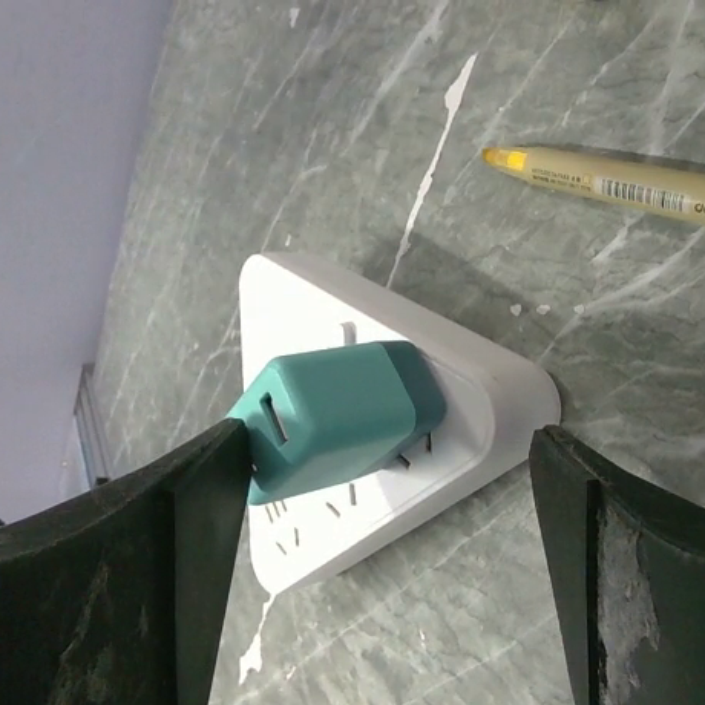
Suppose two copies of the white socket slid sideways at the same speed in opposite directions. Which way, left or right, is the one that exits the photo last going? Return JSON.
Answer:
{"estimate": "left"}
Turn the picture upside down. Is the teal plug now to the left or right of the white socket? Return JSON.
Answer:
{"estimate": "right"}
